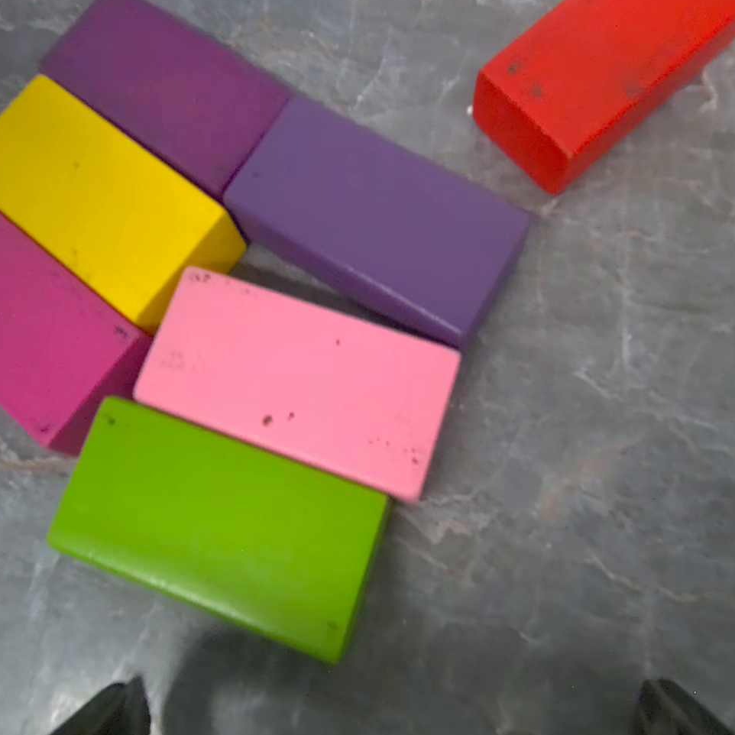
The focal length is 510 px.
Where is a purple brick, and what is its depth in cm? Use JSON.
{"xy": [164, 78], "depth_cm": 12.0}
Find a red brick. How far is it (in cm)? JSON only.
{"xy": [609, 62], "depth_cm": 11.2}
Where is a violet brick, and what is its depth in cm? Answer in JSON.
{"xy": [371, 212], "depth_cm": 10.8}
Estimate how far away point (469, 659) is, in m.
0.10
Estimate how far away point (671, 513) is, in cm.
10.5
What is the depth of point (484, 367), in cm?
11.4
